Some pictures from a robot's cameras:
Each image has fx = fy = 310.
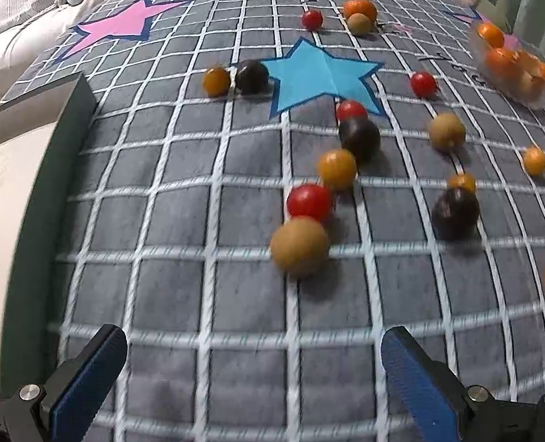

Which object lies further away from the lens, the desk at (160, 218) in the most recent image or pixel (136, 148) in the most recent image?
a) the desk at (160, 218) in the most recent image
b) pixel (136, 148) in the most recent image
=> b
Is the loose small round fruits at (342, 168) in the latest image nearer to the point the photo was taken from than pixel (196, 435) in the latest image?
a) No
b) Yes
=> a
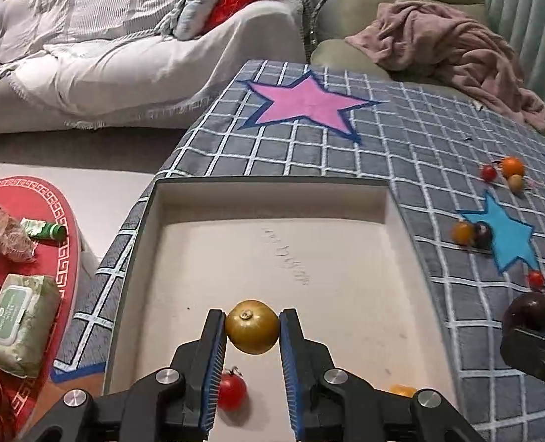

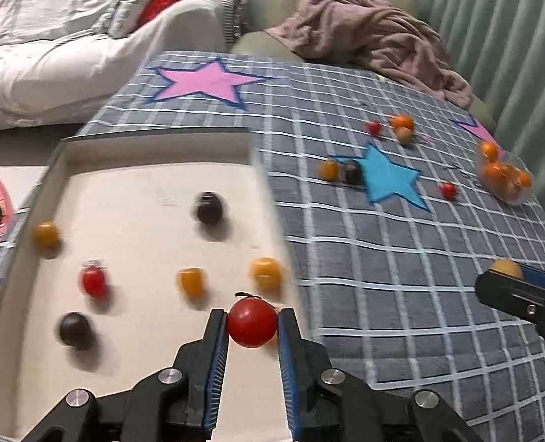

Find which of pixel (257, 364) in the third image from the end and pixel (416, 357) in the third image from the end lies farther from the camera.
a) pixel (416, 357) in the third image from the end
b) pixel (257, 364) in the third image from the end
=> b
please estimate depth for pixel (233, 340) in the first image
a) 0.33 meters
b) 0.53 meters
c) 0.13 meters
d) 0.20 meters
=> c
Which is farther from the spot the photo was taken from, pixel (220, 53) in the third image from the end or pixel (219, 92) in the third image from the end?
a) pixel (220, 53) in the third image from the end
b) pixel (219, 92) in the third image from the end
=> a
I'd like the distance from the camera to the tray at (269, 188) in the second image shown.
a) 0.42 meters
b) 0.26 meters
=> b
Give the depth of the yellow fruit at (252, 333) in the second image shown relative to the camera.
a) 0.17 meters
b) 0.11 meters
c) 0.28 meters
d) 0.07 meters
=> b
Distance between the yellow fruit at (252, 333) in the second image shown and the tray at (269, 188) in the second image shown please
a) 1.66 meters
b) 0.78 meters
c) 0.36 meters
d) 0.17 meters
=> d
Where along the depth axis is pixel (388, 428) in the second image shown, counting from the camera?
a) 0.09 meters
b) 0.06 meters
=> b
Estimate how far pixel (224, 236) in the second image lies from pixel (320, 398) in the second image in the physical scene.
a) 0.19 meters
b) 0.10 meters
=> a
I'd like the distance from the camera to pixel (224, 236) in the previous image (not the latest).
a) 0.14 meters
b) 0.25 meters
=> b
